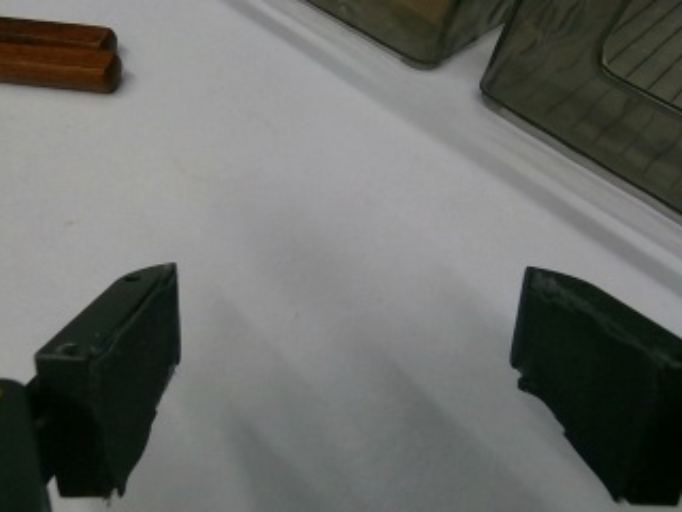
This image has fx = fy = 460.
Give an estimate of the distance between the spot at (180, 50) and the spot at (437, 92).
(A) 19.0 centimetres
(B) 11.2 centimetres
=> (B)
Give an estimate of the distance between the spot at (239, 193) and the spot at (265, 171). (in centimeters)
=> 1.3 centimetres
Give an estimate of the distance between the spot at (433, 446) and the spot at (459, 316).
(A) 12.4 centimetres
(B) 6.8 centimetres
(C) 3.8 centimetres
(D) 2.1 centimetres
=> (C)
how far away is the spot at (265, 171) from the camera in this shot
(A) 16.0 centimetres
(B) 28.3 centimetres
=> (A)
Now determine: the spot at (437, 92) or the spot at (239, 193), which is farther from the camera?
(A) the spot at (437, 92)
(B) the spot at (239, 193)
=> (A)
